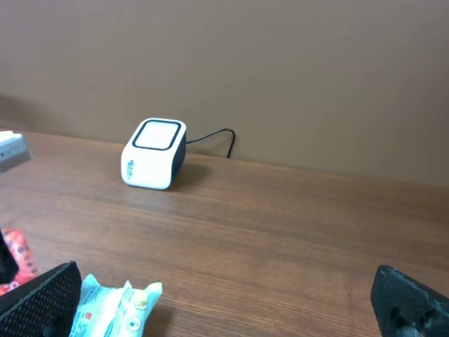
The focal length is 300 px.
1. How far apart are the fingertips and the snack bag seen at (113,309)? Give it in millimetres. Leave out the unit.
210
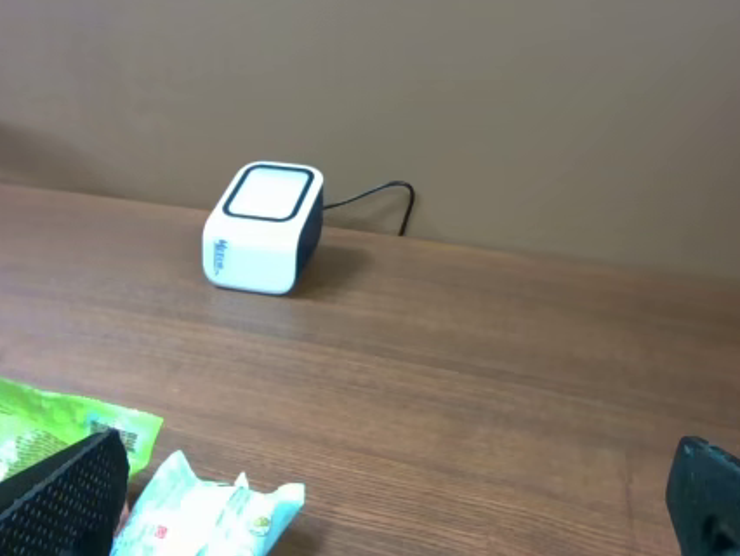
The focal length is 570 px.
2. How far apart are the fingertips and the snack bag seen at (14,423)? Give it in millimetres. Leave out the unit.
307
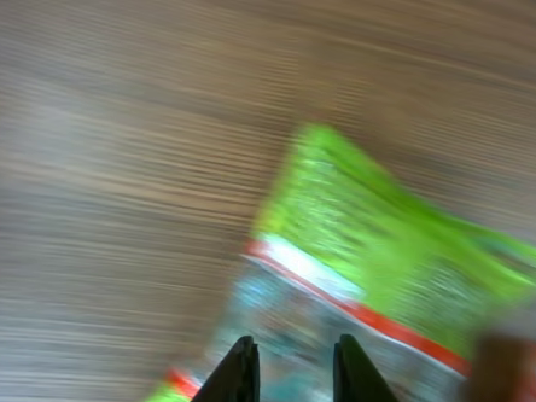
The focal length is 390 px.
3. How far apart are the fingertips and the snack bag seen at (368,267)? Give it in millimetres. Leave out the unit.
121
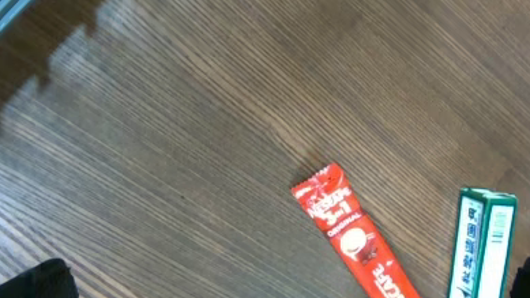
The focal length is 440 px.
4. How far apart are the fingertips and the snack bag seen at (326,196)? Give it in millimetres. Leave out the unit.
196
